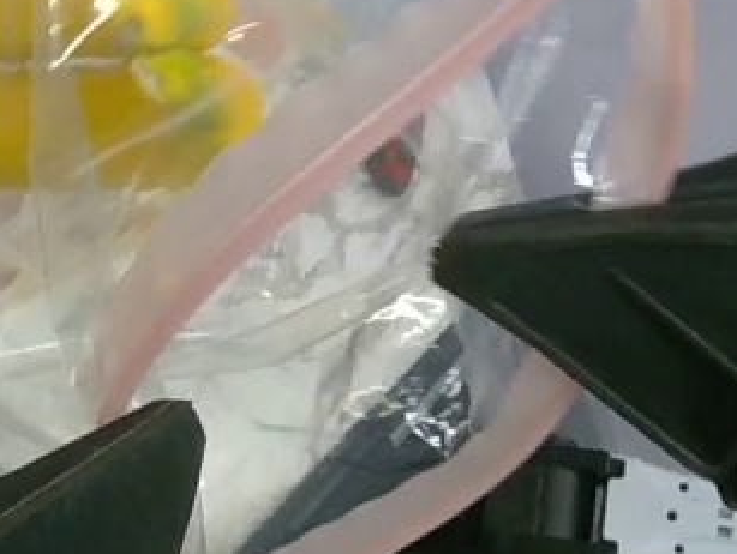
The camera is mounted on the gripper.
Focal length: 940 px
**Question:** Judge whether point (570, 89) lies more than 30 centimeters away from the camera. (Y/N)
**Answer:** Y

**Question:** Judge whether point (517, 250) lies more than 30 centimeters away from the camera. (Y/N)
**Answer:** N

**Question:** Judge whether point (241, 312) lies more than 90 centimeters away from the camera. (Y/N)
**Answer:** N

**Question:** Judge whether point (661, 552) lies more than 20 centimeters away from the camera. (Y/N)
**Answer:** Y

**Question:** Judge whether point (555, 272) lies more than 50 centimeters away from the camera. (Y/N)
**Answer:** N

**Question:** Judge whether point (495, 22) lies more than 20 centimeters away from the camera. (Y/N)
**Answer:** N

